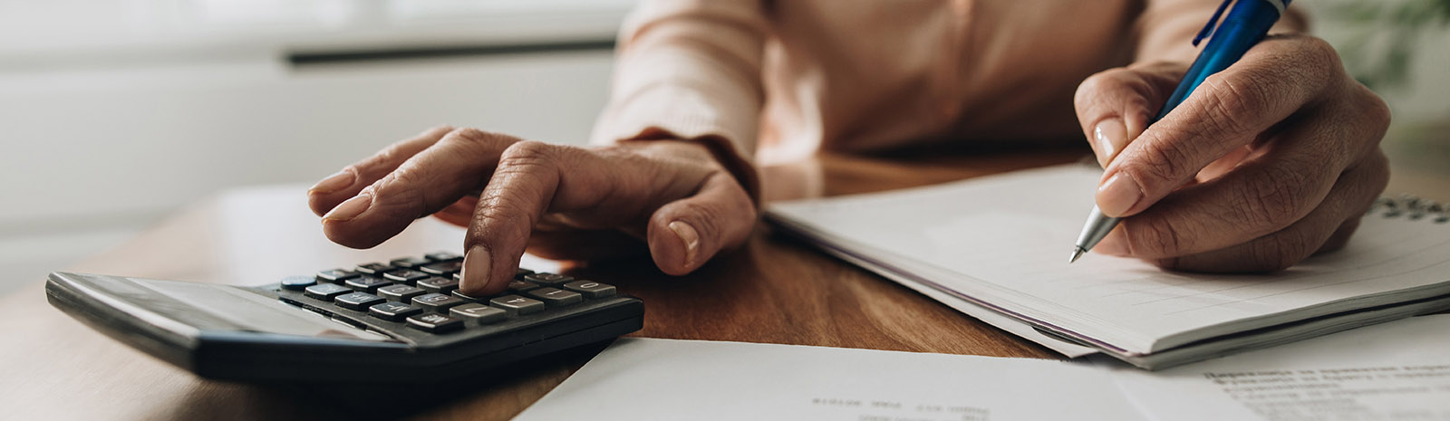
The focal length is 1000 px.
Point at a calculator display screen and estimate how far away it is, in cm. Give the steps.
Location: (254, 311)
Opposite edges: (132, 280), (388, 340)
Apparent size = sqrt((388 - 132)**2 + (340 - 280)**2) = 263 px
Physical size ~ 6.4 cm
Distance from the camera = focal length * physical size / apparent size = 1000 * 6.4 / 263 = 24.3 cm
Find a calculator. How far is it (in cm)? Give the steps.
Location: (350, 323)
Opposite edges: (50, 301), (642, 323)
Apparent size = sqrt((642 - 50)**2 + (323 - 301)**2) = 592 px
Physical size ~ 14.7 cm
Distance from the camera = focal length * physical size / apparent size = 1000 * 14.7 / 592 = 24.8 cm
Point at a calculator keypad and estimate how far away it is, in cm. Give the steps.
Location: (439, 294)
Opposite edges: (280, 285), (613, 294)
Apparent size = sqrt((613 - 280)**2 + (294 - 285)**2) = 333 px
Physical size ~ 9.6 cm
Distance from the camera = focal length * physical size / apparent size = 1000 * 9.6 / 333 = 28.8 cm
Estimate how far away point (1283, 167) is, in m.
0.319
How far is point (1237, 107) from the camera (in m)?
0.304
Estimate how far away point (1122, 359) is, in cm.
25.9
